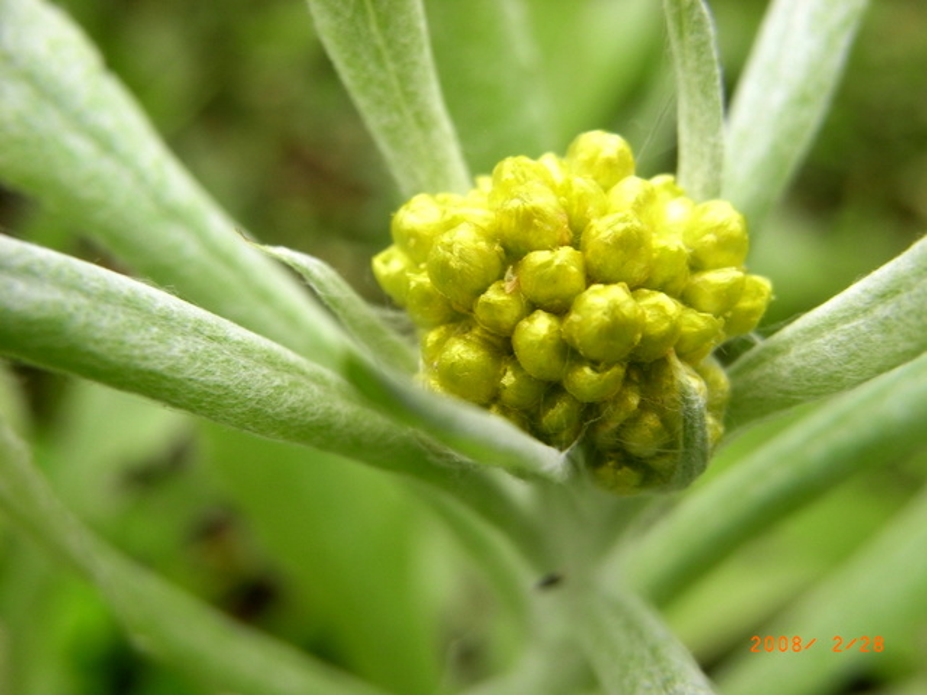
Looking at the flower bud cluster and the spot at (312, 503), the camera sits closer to the flower bud cluster.
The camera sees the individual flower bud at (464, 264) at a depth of 50 mm.
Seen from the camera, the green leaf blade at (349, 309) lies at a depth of 51 mm.
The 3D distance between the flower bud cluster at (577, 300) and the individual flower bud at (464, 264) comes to 4 mm.
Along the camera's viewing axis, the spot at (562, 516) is 61 mm out.
